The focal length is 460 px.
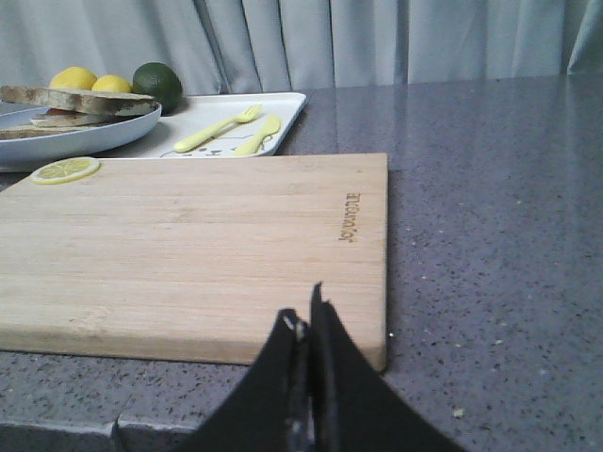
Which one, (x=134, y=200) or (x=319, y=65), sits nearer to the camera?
(x=134, y=200)

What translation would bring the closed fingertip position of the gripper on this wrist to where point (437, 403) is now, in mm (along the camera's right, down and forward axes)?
(54, 45, 73)

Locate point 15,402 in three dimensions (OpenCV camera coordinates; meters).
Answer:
(-0.128, 0.085, 0.212)

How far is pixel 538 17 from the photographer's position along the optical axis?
0.649m

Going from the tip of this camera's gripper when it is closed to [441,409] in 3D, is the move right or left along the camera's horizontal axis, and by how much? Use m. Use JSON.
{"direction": "right", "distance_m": 0.054}

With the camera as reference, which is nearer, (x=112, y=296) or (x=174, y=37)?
(x=112, y=296)

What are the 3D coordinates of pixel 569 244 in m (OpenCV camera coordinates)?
(0.165, 0.018, 0.286)

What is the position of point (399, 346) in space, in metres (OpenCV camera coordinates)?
(0.047, 0.062, 0.220)

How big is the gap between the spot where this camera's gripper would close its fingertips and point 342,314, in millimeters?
105

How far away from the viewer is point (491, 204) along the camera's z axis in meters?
0.340

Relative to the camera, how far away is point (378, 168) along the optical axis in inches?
14.81

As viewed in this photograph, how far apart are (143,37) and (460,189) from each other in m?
0.602

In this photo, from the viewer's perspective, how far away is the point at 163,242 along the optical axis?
0.974 feet

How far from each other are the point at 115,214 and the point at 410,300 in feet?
0.722

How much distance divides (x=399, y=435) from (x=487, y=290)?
0.208 metres

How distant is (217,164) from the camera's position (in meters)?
0.419

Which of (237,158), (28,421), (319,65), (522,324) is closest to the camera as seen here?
(28,421)

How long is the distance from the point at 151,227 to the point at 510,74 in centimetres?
60.1

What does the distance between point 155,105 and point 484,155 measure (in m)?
0.372

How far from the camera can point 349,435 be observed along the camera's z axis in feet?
0.209

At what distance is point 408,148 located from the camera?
464mm

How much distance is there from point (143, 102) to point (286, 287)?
0.375 meters

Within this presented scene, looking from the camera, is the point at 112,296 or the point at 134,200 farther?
the point at 134,200

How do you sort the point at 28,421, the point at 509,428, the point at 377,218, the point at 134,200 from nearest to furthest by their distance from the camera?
the point at 509,428 → the point at 28,421 → the point at 377,218 → the point at 134,200

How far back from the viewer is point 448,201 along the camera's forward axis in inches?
13.84

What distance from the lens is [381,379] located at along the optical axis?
8.0cm

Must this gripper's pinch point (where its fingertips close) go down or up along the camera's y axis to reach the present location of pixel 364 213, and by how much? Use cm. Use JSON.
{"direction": "up", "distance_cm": 3.3}
